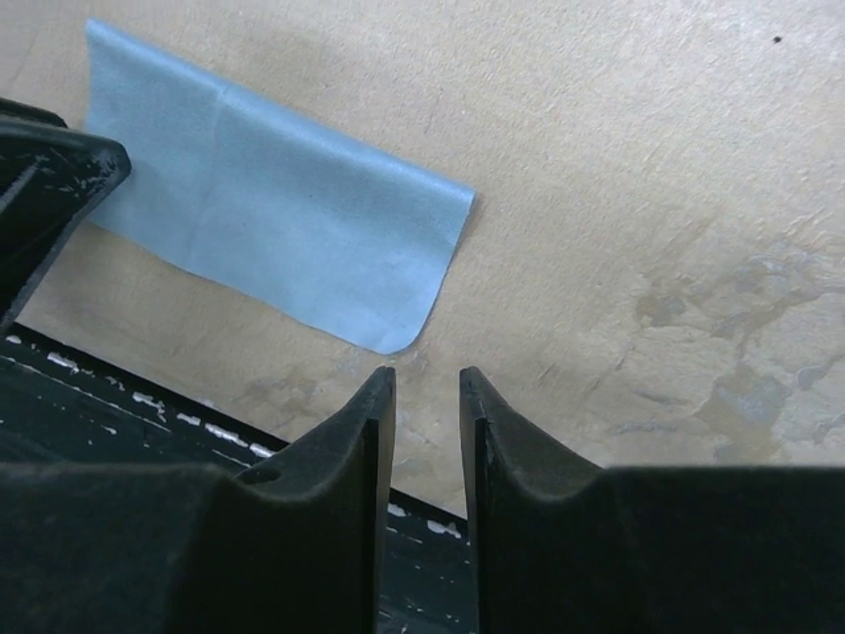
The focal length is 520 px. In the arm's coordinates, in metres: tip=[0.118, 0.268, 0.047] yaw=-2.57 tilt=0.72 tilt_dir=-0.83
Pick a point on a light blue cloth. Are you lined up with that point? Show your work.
Light blue cloth: pixel (277, 208)
Where the gripper would land if it went straight down: (444, 348)
Error right in the image ≈ -0.058 m
Error up in the image ≈ 0.050 m
Image right, in the arm's axes = (cos(yaw), sin(yaw)) = (cos(-2.57), sin(-2.57)) = (-0.841, -0.541)
Image up, in the arm's axes = (-sin(yaw), cos(yaw)) = (0.541, -0.841)
Move = error right * image right + error up * image up = -0.058 * (-0.841, -0.541) + 0.050 * (0.541, -0.841) = (0.076, -0.011) m
Goal = tip + move = (0.118, 0.268) + (0.076, -0.011) = (0.194, 0.257) m
Length of the move = sqrt(0.076^2 + (-0.011)^2) = 0.077 m
Lined up (within 0.02 m)? 0.077 >= 0.02, so no
